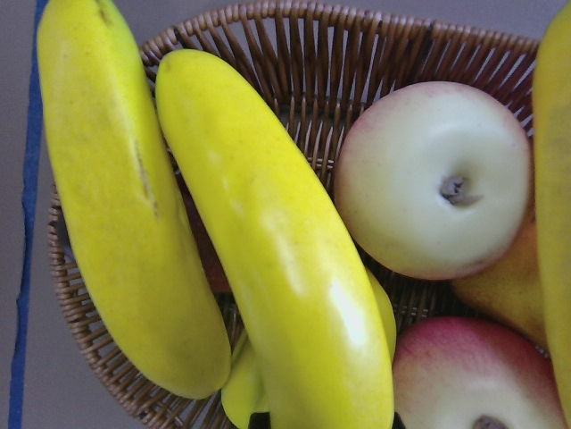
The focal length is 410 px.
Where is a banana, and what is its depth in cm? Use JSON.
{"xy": [134, 245], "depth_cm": 14.2}
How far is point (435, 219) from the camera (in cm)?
14.7
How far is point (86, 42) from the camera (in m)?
0.142
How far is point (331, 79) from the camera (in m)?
0.200
